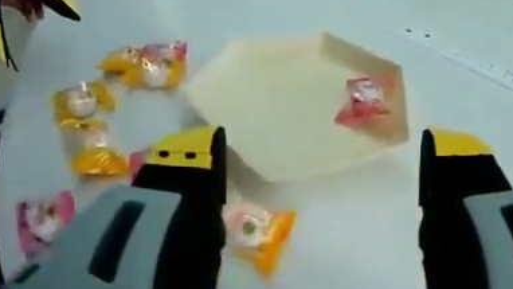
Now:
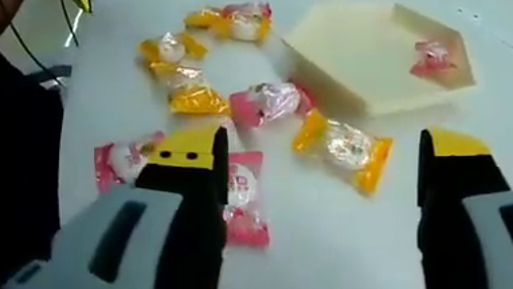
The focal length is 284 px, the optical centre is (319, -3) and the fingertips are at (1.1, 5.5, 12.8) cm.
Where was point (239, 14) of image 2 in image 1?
[148, 59]
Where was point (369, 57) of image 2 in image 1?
[289, 103]
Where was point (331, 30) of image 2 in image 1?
[244, 74]
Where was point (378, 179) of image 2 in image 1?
[277, 259]
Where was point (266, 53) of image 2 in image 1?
[176, 102]
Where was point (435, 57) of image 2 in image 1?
[364, 101]
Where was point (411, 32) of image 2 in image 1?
[344, 67]
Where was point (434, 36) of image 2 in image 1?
[369, 72]
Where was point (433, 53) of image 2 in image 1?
[361, 96]
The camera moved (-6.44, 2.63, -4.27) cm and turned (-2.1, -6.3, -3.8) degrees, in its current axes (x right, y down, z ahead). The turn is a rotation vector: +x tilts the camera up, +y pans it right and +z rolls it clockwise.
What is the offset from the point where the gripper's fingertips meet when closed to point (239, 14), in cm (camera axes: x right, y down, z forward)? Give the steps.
Same point in image 1: (148, 59)
Lens distortion: too large to triangulate
Depth by eye ≈ 33.1 cm
Right of the camera ≈ -9.6 cm
Down from the camera ≈ 2.0 cm
From the fingertips = (right, down, depth) − fingertips = (-9.6, 2.0, 33.1) − (1.1, 5.5, 12.8) = (-10.7, -3.5, 20.3) cm
If I closed now, would that point be between the fingertips? no
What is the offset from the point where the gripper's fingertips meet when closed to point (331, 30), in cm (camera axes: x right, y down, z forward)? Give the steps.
Same point in image 1: (244, 74)
Lens distortion: small
Corrected for the turn = (244, 74) rotated by (2.1, 6.3, 3.8) degrees = (273, 57)
Parallax in x = 273 − 331 = -58 px
Pixels from centre = 273 − 319 = -46 px
Depth = (focal length × move right − pixels from centre × move ahead) / parallax = (284 × (-6.44) − (-46) × (-4.27)) / (-58) = (-1828.96 − 196.42) / (-58) = -2025.38 / (-58) = 34.9 cm
Right of the camera = (x − centre x) × depth / focal length = (331 − 319) × 34.9 / 284 = 1.5 cm
Down from the camera = (y − centre y) × depth / focal length = (30 − (-3)) × 34.9 / 284 = 4.1 cm
From the fingertips = (right, down, depth) − fingertips = (1.5, 4.1, 34.9) − (1.1, 5.5, 12.8) = (0.4, -1.4, 22.1) cm
If I closed now, would that point be between the fingertips? no
